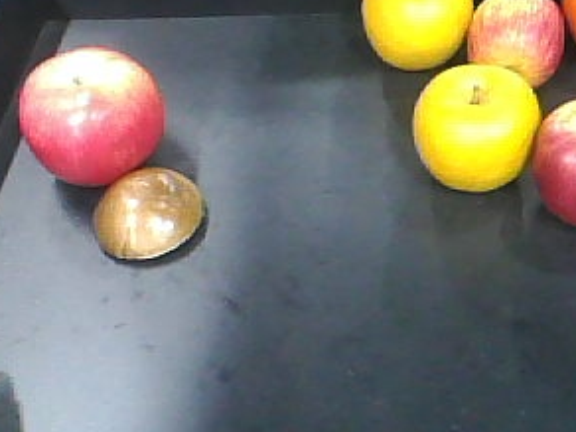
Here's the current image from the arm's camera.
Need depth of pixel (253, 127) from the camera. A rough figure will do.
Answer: approx. 28 in
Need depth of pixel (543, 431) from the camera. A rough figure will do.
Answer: approx. 20 in
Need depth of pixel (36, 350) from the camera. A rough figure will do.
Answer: approx. 23 in
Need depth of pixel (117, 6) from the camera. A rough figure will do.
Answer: approx. 31 in
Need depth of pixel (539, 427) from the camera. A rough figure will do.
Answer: approx. 20 in
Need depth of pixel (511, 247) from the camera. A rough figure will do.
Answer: approx. 24 in
